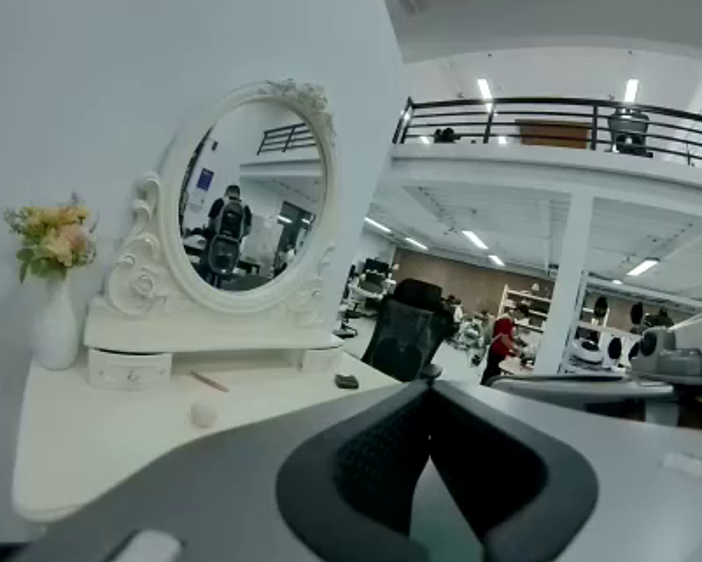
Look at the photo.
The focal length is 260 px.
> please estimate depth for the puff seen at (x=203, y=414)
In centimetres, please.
Roughly 50.7 centimetres from the viewpoint.
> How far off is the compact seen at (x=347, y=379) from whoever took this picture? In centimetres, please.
Roughly 82.3 centimetres from the viewpoint.
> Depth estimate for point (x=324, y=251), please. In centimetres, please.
Looks like 94.3 centimetres.
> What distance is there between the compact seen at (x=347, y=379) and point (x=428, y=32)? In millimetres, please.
Close to 4831 millimetres.
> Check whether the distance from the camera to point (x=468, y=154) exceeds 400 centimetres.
No.
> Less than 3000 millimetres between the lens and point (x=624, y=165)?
Yes.
